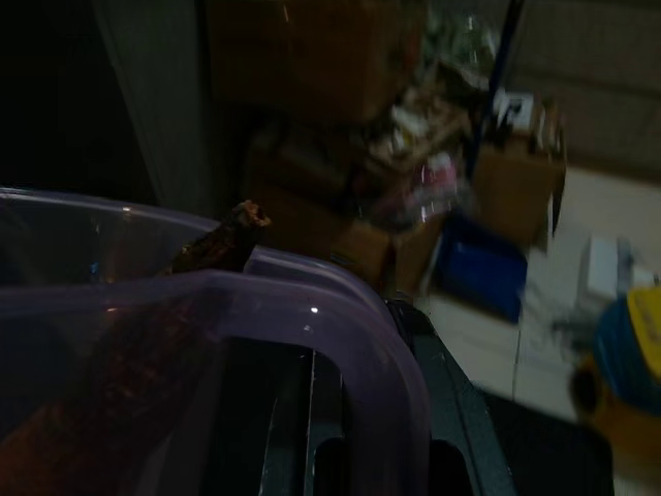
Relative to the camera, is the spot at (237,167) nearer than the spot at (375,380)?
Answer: nope
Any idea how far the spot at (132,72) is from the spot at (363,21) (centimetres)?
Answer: 35.0
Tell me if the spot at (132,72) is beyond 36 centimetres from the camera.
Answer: yep
